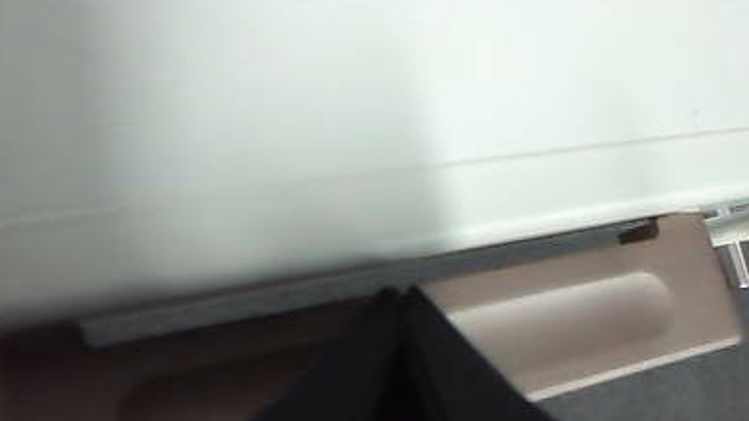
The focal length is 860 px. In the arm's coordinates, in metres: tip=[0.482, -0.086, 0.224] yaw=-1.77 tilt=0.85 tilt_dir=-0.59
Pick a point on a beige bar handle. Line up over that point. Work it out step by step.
Beige bar handle: at (576, 322)
Going straight down, the gripper lands at: (400, 352)
Offset right in the picture ≈ 0.040 m
Offset up in the picture ≈ 0.010 m
Picture right, in the arm's axes = (cos(yaw), sin(yaw)) = (cos(-1.77), sin(-1.77)) = (-0.198, -0.980)
Picture up, in the arm's axes = (-sin(yaw), cos(yaw)) = (0.980, -0.198)
Move = offset right * picture right + offset up * picture up = 0.040 * (-0.198, -0.980) + 0.010 * (0.980, -0.198) = (0.002, -0.041) m
Goal = tip + move = (0.482, -0.086) + (0.002, -0.041) = (0.484, -0.127) m
Length of the move = sqrt(0.002^2 + (-0.041)^2) = 0.041 m
Already lined up (within 0.02 m)? 0.041 >= 0.02, so no
